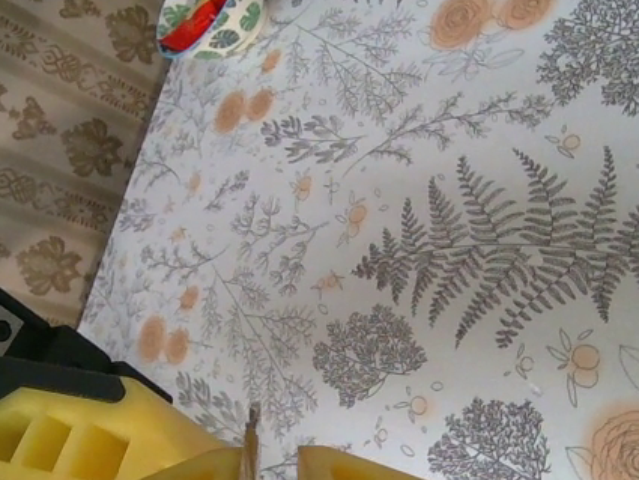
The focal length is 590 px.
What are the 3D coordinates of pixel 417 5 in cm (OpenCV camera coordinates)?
(6.2, -15.0, 38.4)

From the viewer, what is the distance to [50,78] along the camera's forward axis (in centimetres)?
60.6

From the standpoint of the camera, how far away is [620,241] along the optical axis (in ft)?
0.84

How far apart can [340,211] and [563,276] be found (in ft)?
0.48

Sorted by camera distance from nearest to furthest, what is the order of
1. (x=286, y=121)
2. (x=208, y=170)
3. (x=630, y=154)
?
(x=630, y=154)
(x=286, y=121)
(x=208, y=170)

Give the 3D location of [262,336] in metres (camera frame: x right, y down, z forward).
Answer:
(-0.038, 0.064, 0.386)

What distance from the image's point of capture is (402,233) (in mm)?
334

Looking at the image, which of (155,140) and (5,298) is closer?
(5,298)

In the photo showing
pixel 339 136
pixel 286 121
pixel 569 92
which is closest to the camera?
pixel 569 92

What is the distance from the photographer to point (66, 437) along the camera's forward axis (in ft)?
0.36

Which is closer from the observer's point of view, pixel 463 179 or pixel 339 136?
pixel 463 179

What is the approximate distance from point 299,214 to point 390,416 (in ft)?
0.50

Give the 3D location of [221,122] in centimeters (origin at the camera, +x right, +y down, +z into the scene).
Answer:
(-8.5, -10.1, 50.5)

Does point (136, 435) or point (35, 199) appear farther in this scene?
point (35, 199)

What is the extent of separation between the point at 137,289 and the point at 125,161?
0.713ft

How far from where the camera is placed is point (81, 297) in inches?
25.78

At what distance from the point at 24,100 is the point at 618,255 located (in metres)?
0.57

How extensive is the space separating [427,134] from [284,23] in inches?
8.03

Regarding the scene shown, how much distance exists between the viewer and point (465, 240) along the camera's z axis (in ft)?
1.00

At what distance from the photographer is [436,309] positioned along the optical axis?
30.4 cm

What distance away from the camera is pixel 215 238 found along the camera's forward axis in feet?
1.50

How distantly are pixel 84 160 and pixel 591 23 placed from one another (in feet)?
1.72

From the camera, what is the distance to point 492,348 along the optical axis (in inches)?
10.94
